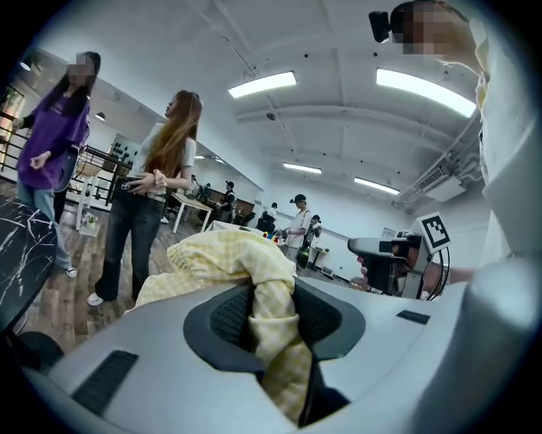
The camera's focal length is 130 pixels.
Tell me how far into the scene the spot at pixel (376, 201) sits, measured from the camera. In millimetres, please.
4468 millimetres
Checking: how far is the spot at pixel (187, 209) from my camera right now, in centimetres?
451.8 centimetres
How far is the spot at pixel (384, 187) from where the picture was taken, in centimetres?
298.8 centimetres
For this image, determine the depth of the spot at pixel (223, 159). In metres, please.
3.964 metres
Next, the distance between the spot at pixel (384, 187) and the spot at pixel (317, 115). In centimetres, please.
276.2 centimetres
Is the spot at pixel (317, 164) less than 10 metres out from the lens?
yes
